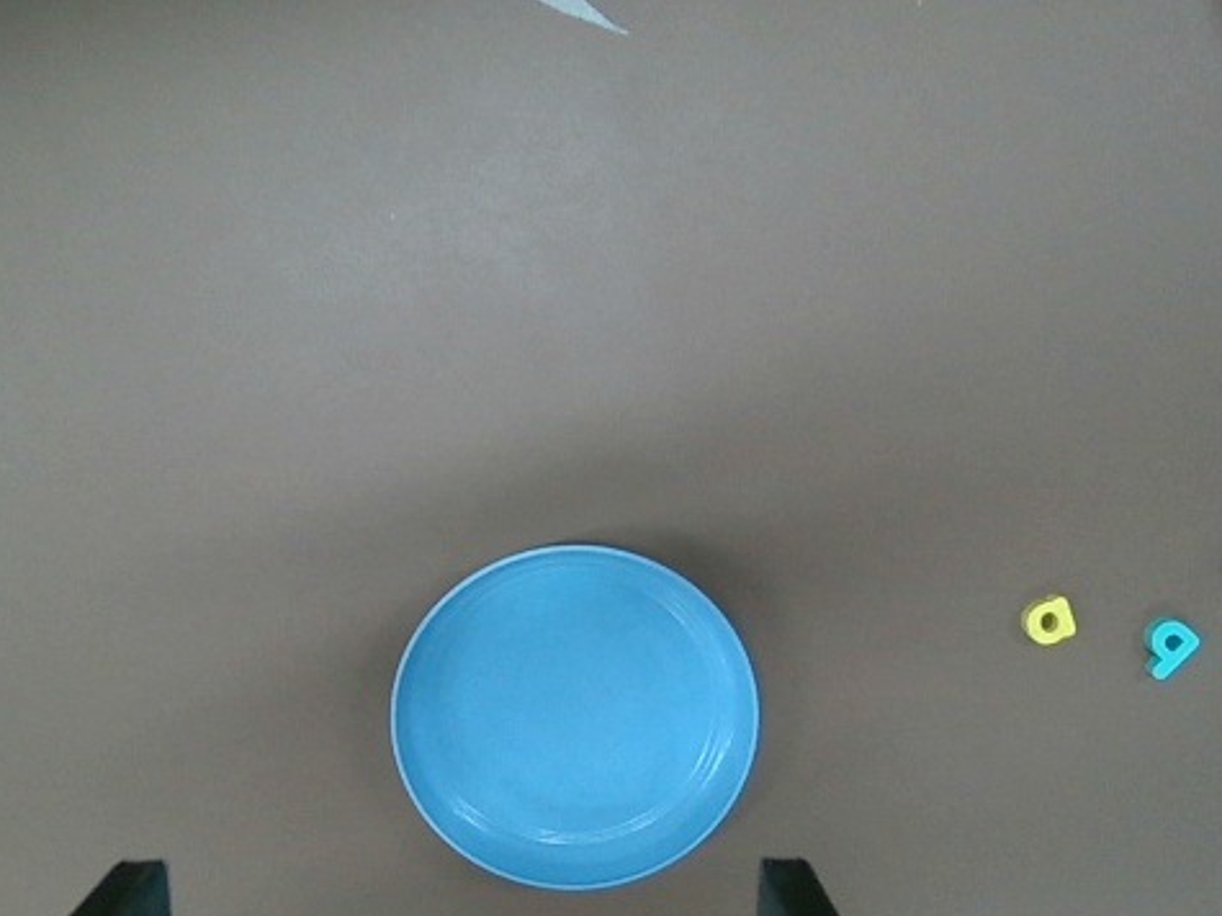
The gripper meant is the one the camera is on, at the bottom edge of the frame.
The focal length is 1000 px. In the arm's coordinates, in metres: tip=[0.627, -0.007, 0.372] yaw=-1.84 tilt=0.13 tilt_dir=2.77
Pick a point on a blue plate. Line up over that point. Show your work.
Blue plate: pixel (574, 716)
Spot straight below the gripper: (519, 471)
Offset right in the picture ≈ 0.027 m
Offset up in the picture ≈ -0.137 m
Picture right, in the arm's axes = (cos(yaw), sin(yaw)) = (cos(-1.84), sin(-1.84)) = (-0.266, -0.964)
Picture up, in the arm's axes = (-sin(yaw), cos(yaw)) = (0.964, -0.266)
Move = offset right * picture right + offset up * picture up = 0.027 * (-0.266, -0.964) + (-0.137) * (0.964, -0.266) = (-0.139, 0.010) m
Target = tip + move = (0.627, -0.007) + (-0.139, 0.010) = (0.488, 0.003) m
Length of the move = sqrt((-0.139)^2 + 0.010^2) = 0.139 m
Lined up to begin with (within 0.02 m)? 0.139 >= 0.02, so no
